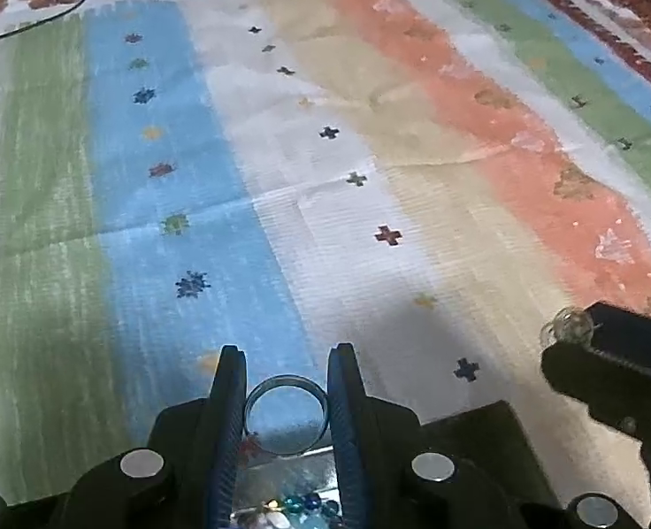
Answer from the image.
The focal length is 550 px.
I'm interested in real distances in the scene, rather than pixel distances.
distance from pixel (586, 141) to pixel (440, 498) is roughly 20.8 inches
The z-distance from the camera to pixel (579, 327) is 6.4 inches.
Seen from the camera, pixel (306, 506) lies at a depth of 10.1 inches.
